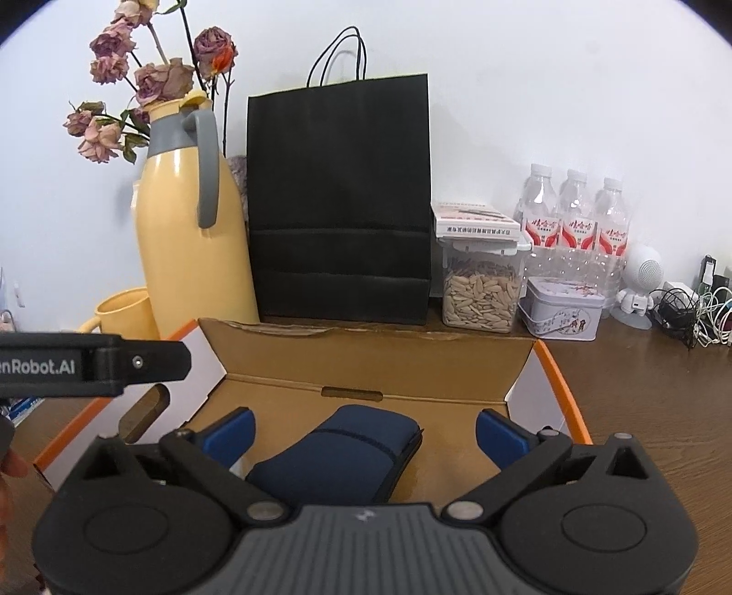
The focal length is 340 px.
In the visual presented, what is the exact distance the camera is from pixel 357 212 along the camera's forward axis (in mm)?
414

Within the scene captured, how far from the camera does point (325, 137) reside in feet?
1.258

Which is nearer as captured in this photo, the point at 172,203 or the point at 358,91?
the point at 172,203

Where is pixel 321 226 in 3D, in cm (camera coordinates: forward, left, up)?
(43.3, 6.0, 13.6)

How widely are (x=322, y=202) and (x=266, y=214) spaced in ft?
0.279

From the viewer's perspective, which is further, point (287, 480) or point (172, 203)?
point (172, 203)

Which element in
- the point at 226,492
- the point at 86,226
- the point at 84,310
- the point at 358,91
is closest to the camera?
the point at 226,492

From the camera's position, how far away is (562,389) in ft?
0.653

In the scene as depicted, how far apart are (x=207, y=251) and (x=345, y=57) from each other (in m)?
0.376

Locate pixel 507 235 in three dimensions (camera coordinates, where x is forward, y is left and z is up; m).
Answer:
(0.347, -0.156, 0.106)

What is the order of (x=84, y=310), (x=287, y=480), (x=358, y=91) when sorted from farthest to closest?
(x=84, y=310) > (x=358, y=91) > (x=287, y=480)

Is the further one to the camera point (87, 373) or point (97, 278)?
point (97, 278)

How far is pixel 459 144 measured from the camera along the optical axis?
1.462ft

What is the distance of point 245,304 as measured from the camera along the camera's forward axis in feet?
1.312

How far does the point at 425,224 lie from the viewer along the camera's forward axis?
0.396 m

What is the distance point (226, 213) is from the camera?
1.112ft

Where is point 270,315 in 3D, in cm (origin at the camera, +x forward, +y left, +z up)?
(49.9, 14.6, 2.2)

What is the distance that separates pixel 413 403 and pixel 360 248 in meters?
0.220

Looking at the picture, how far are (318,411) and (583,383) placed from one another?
281mm

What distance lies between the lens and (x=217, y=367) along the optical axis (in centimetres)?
33.2

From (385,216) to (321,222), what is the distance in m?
0.086

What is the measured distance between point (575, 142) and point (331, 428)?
0.530 metres

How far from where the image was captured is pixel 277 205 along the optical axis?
433 millimetres
